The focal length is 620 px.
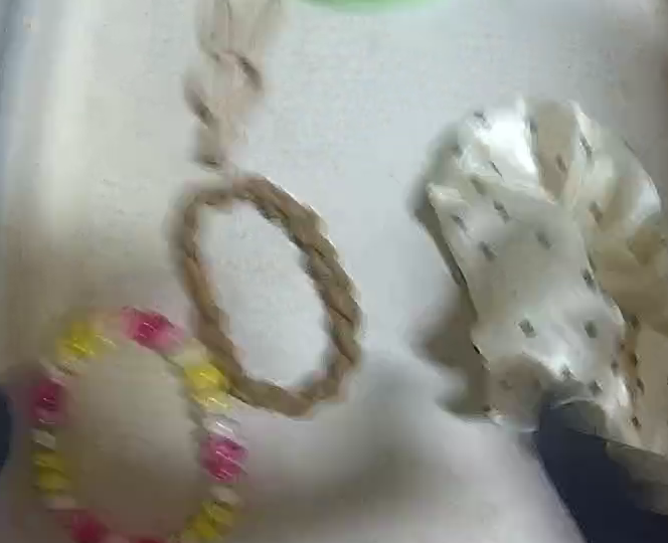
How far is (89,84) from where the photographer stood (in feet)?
0.536

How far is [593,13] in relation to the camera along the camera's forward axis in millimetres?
172

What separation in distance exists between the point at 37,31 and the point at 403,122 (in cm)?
10.5

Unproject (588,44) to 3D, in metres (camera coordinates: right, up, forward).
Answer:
(0.080, 0.067, 0.171)

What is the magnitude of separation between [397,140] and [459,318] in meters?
0.051

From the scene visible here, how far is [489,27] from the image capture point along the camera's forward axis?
16.9cm

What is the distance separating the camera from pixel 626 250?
0.145 meters

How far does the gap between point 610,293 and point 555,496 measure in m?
0.065

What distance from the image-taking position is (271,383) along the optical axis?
0.163m

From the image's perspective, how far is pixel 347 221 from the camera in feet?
0.541

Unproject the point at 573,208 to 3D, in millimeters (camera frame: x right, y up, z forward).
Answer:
(61, 15, 148)

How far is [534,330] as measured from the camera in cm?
13.1

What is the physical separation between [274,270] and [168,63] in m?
0.066

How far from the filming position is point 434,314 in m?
0.166

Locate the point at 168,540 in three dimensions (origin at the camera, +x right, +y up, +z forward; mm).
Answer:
(-44, -77, 159)

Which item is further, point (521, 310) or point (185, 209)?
point (185, 209)

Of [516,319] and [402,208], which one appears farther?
[402,208]

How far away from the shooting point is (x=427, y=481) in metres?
0.166

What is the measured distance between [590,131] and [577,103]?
0.89 inches

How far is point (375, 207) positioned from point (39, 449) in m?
0.116

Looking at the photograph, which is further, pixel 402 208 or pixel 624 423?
pixel 402 208
